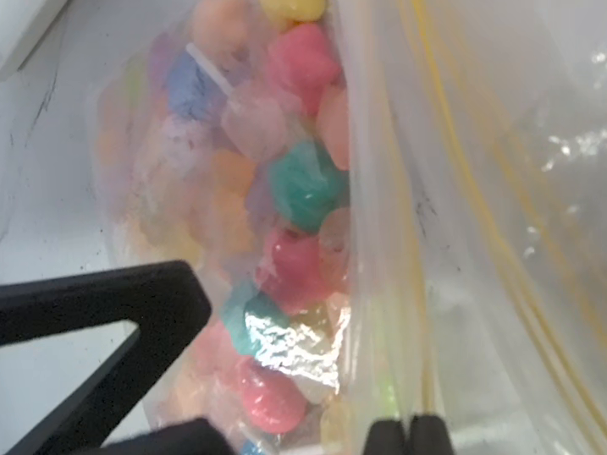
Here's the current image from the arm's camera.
* **closest between the surface at column 47, row 310 and the surface at column 30, row 35:** The surface at column 47, row 310
* **the surface at column 5, row 83 camera distance:** 40.4 centimetres
* **dist the surface at column 5, row 83 to the surface at column 30, row 35:** 9.5 centimetres
* **the surface at column 510, row 270 / the surface at column 239, row 243 distance:** 9.0 centimetres
* **the surface at column 239, row 243 distance from lens:** 18.6 centimetres
* **depth to the surface at column 507, row 3:** 11.0 centimetres
* **real distance the surface at column 35, row 301 to the surface at column 507, row 3:** 11.3 centimetres
* **depth at the surface at column 35, row 301:** 13.1 centimetres
